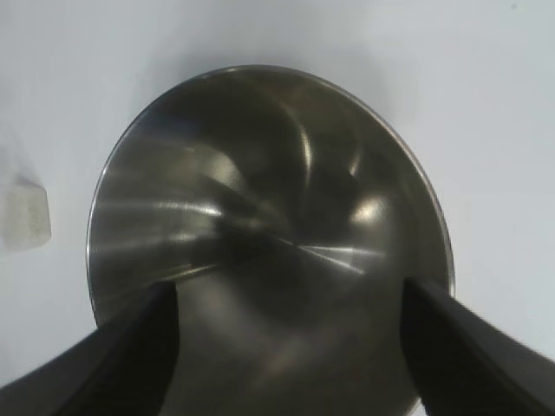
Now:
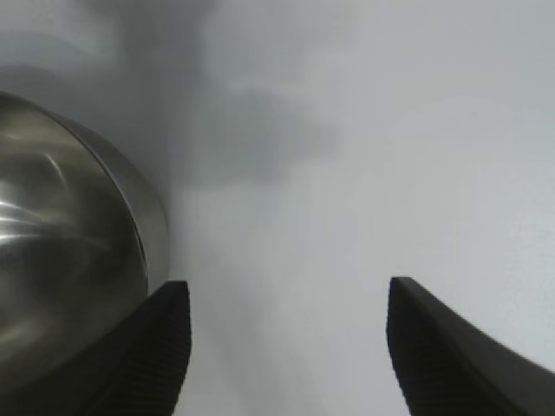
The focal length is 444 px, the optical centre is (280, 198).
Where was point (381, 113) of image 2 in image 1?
[436, 128]
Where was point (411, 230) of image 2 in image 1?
[478, 247]
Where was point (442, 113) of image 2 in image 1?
[502, 122]
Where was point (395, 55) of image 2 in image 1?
[445, 70]
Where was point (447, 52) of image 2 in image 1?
[502, 62]
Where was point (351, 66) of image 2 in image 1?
[401, 85]
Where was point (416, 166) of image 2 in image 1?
[478, 180]
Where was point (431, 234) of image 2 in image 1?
[501, 251]
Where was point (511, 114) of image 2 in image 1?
out of view
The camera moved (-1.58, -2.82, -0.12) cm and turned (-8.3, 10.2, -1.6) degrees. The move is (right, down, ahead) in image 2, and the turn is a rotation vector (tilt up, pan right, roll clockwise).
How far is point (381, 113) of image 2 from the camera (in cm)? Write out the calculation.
Same point in image 1: (436, 128)
Lens distortion: small
Corrected for the turn = (436, 128) rotated by (8.3, -10.2, 1.6) degrees = (358, 68)
Shift in y = 68 − 113 = -45 px
Pixels from centre = 68 − 198 = -130 px
Depth = (focal length × move down − pixels from centre × move ahead) ÷ shift = (444 × (-2.82) − (-130) × (-0.12)) ÷ (-45) = (-1252.08 − 15.6) ÷ (-45) = -1267.68 ÷ (-45) = 28.2 cm
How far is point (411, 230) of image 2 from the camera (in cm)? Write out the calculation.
Same point in image 1: (478, 247)
Lens distortion: small
Corrected for the turn = (478, 247) rotated by (8.3, -10.2, 1.6) degrees = (388, 185)
Shift in y = 185 − 230 = -45 px
Pixels from centre = 185 − 198 = -13 px
Depth = (focal length × move down − pixels from centre × move ahead) ÷ shift = (444 × (-2.82) − (-13) × (-0.12)) ÷ (-45) = (-1252.08 − 1.56) ÷ (-45) = -1253.64 ÷ (-45) = 27.9 cm
